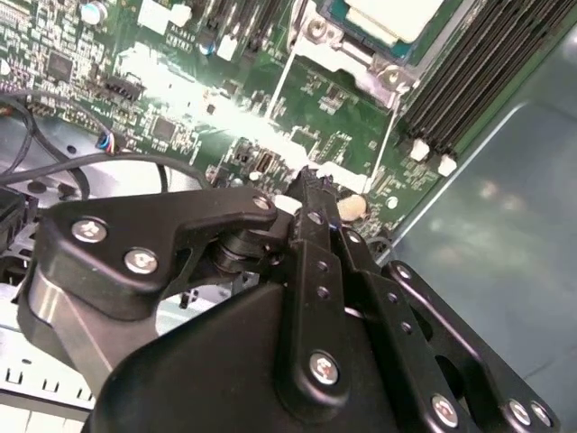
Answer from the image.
[request] Now determine: point x=410, y=195 or point x=473, y=79, which is farther from the camera? Tell me briefly.
[reply] Point x=410, y=195 is the more distant one.
[request] the depth at point x=515, y=179 in inches? Tell me briefly.
[reply] Approximately 8.2 inches.
[request] Pick the farther one: point x=27, y=111 or point x=185, y=264. Tell me briefly.
[reply] Looks like point x=27, y=111.
[request] What's the range from the camera to point x=287, y=369 in inches? Tell me briefly.
[reply] Looks like 2.4 inches.
[request] what depth is point x=219, y=366 at
Use inches. Tell me briefly.
[reply] That's 2.4 inches.
